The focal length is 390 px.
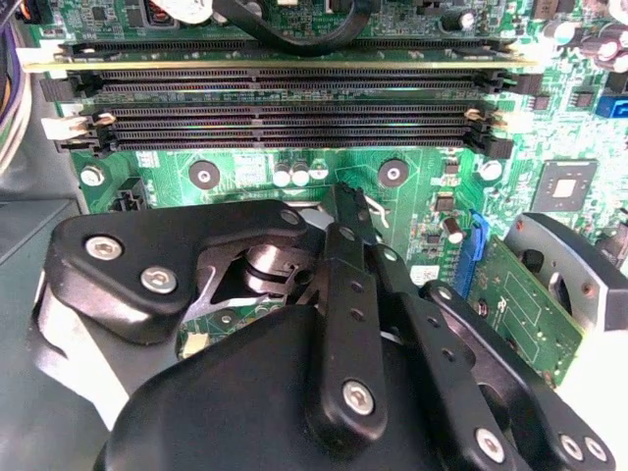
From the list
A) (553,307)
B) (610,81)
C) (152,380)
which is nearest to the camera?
(152,380)

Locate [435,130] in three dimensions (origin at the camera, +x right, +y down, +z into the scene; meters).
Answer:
(0.045, -0.038, 0.143)

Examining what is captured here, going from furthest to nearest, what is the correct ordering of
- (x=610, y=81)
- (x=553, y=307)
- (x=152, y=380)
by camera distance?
(x=610, y=81) > (x=553, y=307) > (x=152, y=380)

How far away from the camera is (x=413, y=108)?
0.14 meters

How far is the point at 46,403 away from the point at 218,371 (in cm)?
12.5

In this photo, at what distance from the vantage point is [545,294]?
122 mm

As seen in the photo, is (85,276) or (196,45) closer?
(85,276)

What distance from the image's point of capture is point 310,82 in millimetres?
132

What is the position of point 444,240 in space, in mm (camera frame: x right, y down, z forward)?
(59, 3, 174)

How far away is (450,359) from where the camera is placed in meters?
0.09

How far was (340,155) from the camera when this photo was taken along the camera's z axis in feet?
0.50

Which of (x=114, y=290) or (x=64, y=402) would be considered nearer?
(x=114, y=290)

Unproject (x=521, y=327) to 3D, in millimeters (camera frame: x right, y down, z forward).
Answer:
(73, 33, 135)

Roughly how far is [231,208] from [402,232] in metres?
0.09

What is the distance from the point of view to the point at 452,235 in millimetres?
159

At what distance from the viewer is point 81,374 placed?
0.240 ft

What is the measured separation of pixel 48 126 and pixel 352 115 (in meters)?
0.10

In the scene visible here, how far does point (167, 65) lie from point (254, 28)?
0.03 metres

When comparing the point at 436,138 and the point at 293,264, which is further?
the point at 436,138

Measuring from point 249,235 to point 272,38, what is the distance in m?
0.05

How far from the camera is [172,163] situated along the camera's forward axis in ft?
0.50

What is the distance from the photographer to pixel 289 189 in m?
0.16

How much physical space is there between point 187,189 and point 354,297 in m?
0.10
